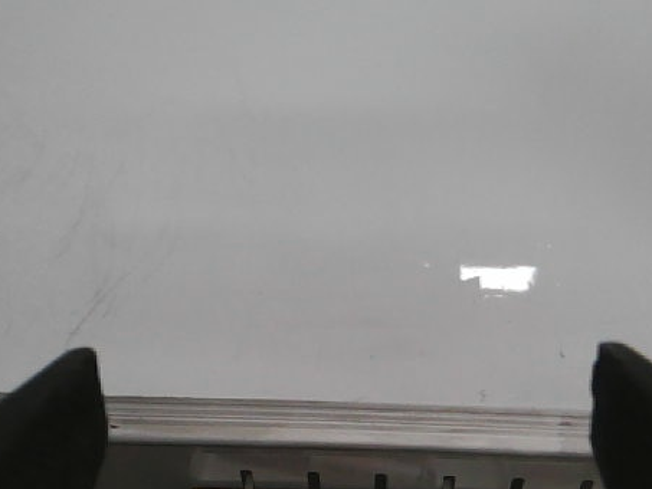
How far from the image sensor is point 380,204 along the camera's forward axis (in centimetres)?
30.6

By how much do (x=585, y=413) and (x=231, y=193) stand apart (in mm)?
180

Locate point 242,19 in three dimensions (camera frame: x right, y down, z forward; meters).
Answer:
(-0.037, -0.098, 0.305)

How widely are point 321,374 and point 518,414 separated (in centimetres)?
8.7

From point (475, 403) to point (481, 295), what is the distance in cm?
4.7

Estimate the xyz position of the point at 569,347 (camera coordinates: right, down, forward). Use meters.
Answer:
(0.105, 0.044, 0.304)

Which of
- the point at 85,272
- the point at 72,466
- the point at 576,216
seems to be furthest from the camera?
the point at 85,272

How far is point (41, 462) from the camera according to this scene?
0.300 feet

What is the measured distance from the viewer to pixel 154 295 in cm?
31.7

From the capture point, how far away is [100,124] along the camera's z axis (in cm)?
31.4

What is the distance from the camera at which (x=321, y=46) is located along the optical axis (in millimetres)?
303

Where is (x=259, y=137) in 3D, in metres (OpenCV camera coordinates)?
(-0.029, -0.047, 0.309)

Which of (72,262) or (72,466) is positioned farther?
(72,262)

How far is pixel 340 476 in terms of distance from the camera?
42.6cm

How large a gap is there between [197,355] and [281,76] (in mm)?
128

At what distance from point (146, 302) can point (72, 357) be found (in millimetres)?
217

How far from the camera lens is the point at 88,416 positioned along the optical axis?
0.344 ft

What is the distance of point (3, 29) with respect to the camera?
31.4 centimetres

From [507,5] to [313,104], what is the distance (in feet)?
0.307

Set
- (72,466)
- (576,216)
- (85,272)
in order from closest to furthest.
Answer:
(72,466)
(576,216)
(85,272)

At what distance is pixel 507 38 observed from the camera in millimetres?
296

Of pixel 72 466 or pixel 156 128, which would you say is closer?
pixel 72 466

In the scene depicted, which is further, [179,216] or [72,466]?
[179,216]
